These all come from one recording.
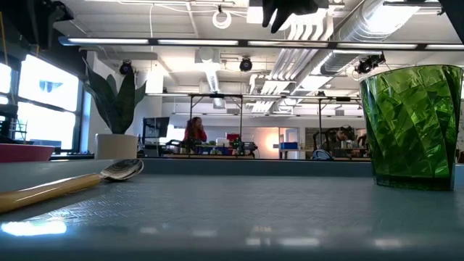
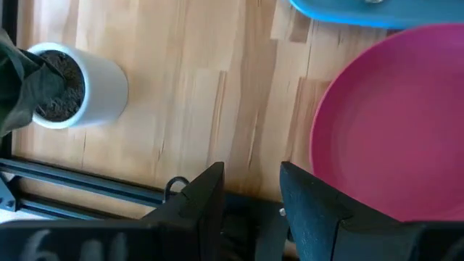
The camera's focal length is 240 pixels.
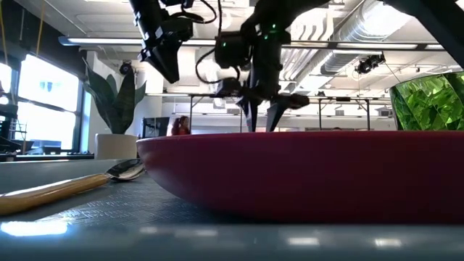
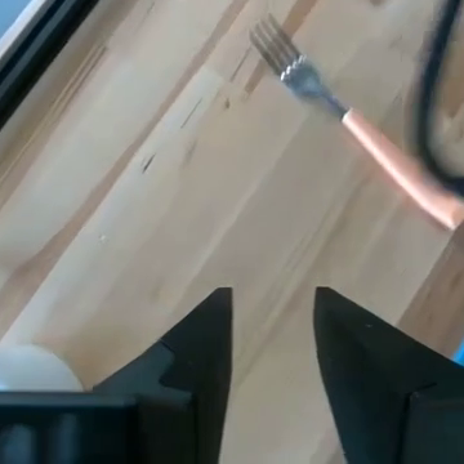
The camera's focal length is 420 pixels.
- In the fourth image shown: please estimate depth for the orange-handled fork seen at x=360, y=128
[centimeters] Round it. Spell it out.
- Thirty-one centimetres.
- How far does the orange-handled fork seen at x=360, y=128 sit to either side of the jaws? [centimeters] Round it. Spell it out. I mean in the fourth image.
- Right: eight centimetres.
